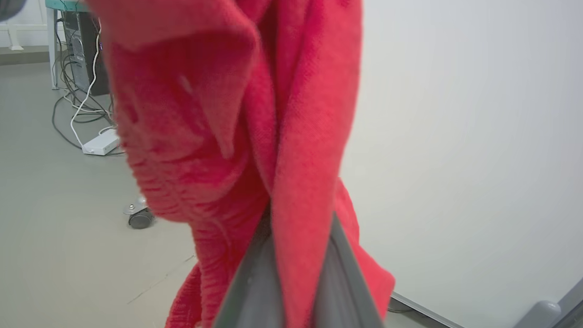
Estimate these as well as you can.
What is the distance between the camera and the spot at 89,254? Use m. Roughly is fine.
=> ~0.66 m
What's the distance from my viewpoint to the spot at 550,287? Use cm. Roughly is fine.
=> ~42 cm
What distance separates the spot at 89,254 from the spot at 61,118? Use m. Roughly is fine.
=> ~0.96 m
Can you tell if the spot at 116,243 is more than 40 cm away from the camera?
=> yes
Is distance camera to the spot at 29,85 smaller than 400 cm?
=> yes
